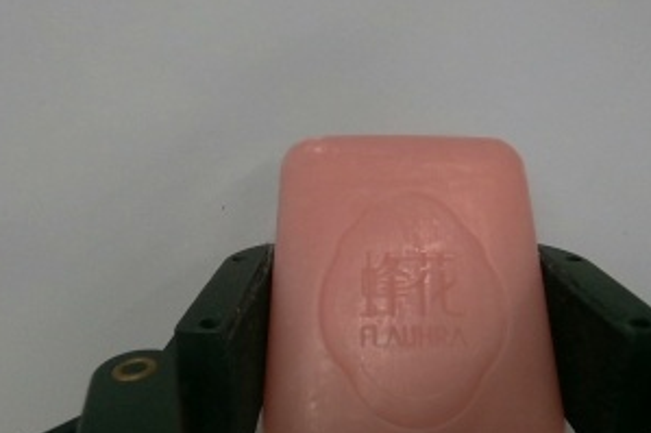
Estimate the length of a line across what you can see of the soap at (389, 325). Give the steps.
Physical size ≈ 4.5 cm
Edge pixels: (271, 325), (547, 325)
Size in the image = 547 − 271 = 276 px
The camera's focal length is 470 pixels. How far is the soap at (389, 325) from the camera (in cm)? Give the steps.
Depth = focal length × physical size / size in the image = 470 × 4.5 / 276 = 7.7 cm
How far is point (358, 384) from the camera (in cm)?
7.0
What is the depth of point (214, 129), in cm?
13.4
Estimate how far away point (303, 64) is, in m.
0.143
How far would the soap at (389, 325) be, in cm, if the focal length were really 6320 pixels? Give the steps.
Depth = focal length × physical size / size in the image = 6320 × 4.5 / 276 = 103.0 cm
